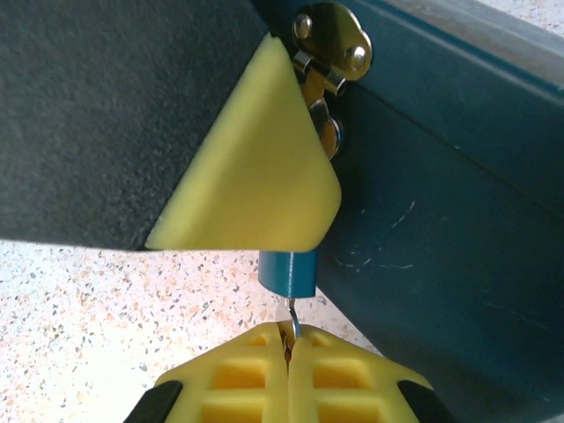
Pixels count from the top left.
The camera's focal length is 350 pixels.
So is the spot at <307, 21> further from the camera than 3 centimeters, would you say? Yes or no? yes
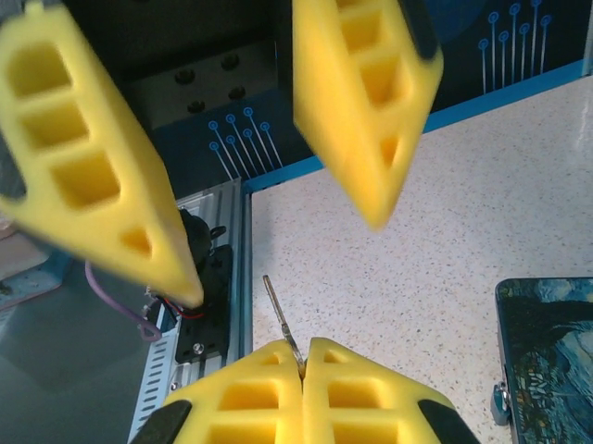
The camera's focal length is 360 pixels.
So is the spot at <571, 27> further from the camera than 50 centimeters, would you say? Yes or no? yes
